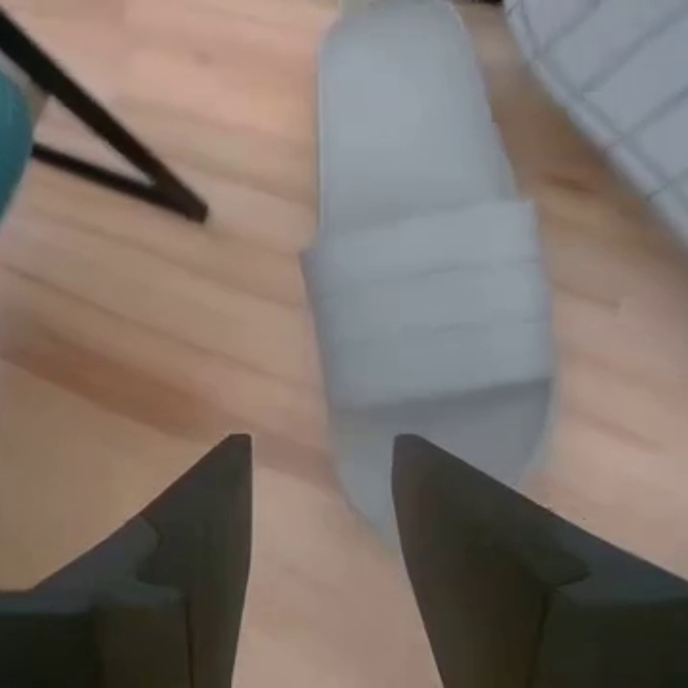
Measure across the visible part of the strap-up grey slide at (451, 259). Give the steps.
Physical size: about 9.3 cm
Opposite edges: (308, 283), (538, 246)
Size in the image = sqrt((538 - 308)^2 + (283 - 246)^2) = 233 px
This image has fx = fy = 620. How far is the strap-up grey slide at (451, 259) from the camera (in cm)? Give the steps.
Distance from the camera = focal length * physical size / size in the image = 620 * 9.3 / 233 = 24.7 cm
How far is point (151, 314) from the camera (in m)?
0.347
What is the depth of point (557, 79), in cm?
25.4
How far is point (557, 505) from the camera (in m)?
0.274
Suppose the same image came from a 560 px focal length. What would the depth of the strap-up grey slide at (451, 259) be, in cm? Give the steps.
Distance from the camera = focal length * physical size / size in the image = 560 * 9.3 / 233 = 22.4 cm
